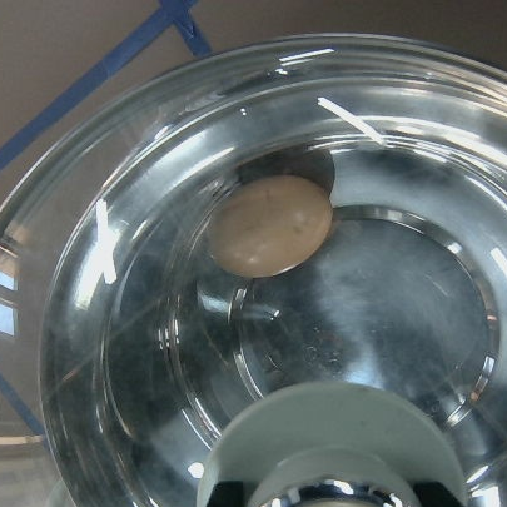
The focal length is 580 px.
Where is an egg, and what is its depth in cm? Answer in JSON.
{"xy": [273, 222], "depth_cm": 24.8}
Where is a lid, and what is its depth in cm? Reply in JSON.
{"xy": [467, 256], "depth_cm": 26.7}
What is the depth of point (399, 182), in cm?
24.6
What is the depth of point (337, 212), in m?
0.268
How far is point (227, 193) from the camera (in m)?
0.236
